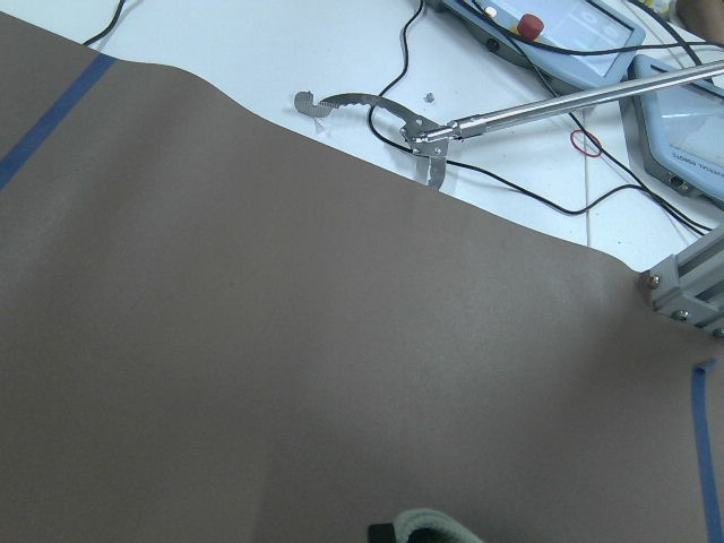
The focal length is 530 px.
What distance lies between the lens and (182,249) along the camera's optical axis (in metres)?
0.26

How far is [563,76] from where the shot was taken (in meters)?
0.61

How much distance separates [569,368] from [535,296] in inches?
1.79

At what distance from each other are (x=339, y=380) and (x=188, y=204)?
12.0 centimetres

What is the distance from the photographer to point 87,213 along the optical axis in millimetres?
253

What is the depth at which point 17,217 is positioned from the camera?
0.24 metres

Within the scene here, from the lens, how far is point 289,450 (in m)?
0.23

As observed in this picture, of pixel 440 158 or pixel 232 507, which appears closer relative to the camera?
pixel 232 507

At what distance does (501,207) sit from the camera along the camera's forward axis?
509 mm

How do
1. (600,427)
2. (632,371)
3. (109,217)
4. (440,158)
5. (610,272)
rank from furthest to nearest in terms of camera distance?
(440,158) → (610,272) → (632,371) → (600,427) → (109,217)

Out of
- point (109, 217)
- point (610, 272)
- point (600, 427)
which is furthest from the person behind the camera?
point (610, 272)

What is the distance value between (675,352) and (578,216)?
9.39 inches

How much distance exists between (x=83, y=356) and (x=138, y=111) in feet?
0.48

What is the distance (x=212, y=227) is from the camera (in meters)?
0.27

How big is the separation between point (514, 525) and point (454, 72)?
497mm

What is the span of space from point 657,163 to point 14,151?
0.62 meters

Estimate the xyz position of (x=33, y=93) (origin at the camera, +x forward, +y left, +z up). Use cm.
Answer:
(27.9, 17.5, 9.7)

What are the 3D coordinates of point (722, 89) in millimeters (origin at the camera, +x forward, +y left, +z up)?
(721, -496, 255)

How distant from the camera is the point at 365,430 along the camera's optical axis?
0.24 metres

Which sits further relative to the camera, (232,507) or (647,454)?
(647,454)

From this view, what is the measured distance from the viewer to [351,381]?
0.823ft

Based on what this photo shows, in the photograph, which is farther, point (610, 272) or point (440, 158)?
point (440, 158)

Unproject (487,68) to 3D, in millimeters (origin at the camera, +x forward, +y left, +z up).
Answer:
(622, -147, 244)
